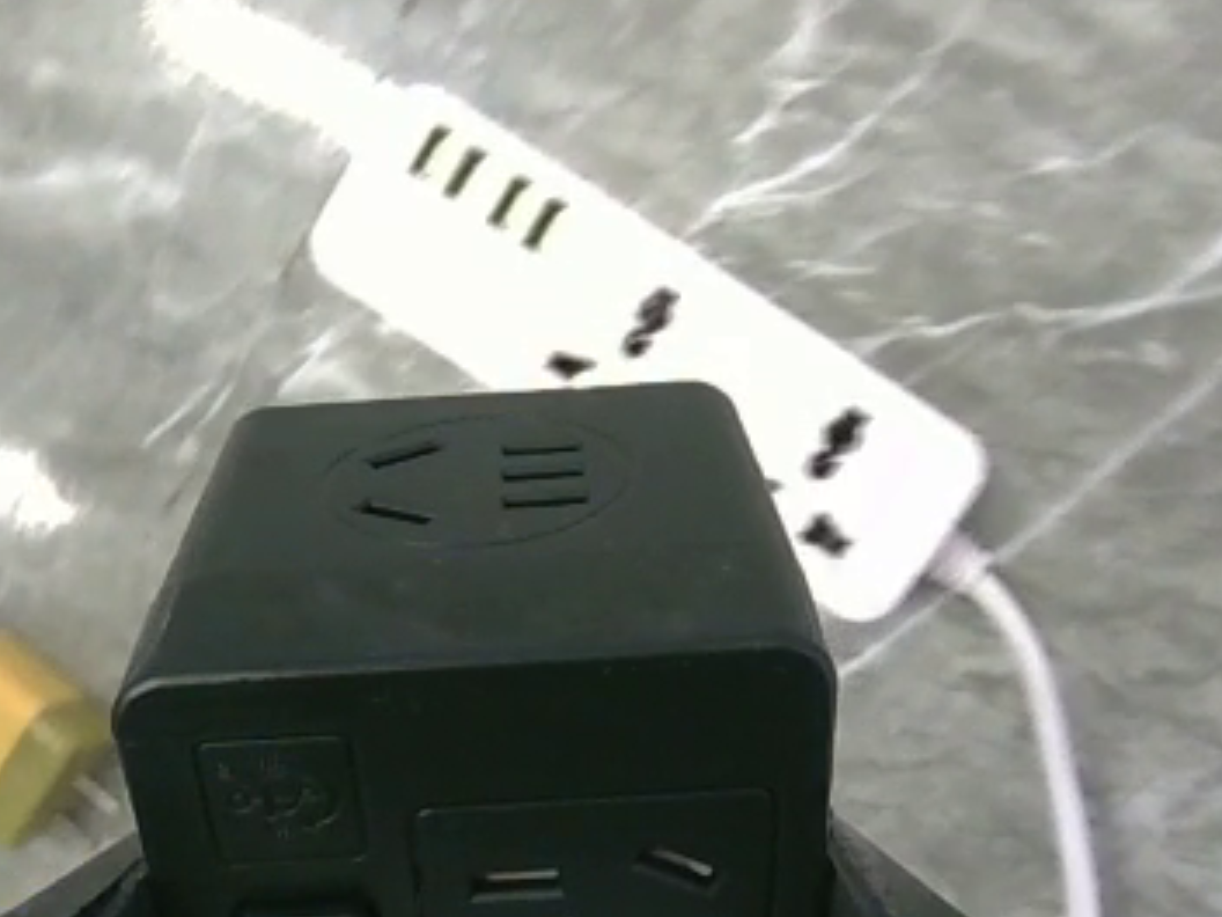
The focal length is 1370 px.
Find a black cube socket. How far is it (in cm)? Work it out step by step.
Pixel: (477, 713)
Opposite edges: (133, 794), (830, 752)
Size in the image = √((830 - 133)² + (794 - 752)²) = 698 px
Actual size ≈ 5.8 cm
Distance = focal length × actual size / size in the image = 1370 × 5.8 / 698 = 11.4 cm
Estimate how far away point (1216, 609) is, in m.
0.32
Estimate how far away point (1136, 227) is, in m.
0.31
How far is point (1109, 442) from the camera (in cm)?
31.7
